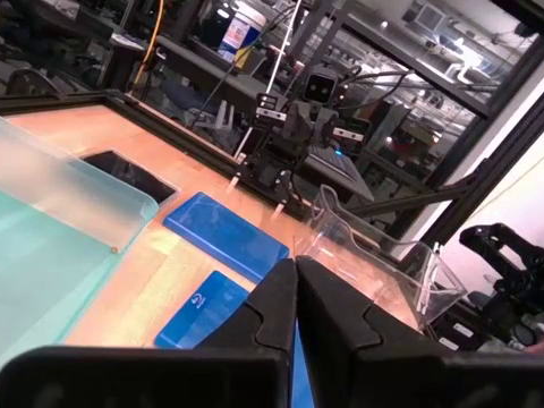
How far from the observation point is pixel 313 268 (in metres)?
0.094

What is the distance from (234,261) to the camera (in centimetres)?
47.8

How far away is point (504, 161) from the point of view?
71.9 cm

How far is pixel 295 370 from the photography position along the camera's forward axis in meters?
0.378

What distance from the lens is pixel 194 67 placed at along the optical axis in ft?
3.404

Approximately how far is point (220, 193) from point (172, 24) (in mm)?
692

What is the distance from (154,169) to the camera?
602 millimetres

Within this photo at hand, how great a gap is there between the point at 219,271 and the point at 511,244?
0.695 meters

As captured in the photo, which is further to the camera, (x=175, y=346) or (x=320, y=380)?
(x=175, y=346)

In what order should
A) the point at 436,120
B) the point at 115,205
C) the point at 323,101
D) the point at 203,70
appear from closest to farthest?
the point at 115,205
the point at 323,101
the point at 203,70
the point at 436,120

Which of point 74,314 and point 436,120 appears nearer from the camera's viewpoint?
point 74,314

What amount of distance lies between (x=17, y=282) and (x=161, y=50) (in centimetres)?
93.0

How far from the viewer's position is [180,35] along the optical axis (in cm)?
108.2

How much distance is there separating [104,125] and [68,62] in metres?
3.077

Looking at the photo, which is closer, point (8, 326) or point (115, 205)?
point (8, 326)

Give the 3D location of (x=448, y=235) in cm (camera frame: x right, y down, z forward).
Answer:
(36.6, 6.5, 78.5)

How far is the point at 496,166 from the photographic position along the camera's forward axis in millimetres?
725

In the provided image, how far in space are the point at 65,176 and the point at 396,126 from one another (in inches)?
152.38

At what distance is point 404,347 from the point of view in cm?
5.7

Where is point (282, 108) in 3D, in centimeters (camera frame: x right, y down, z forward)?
(1.6, -15.7, 60.6)

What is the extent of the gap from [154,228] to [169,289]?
0.108 meters

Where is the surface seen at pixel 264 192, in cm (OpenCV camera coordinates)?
(-1.7, -2.4, 75.8)

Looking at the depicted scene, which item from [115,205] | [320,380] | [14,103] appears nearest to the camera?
[320,380]
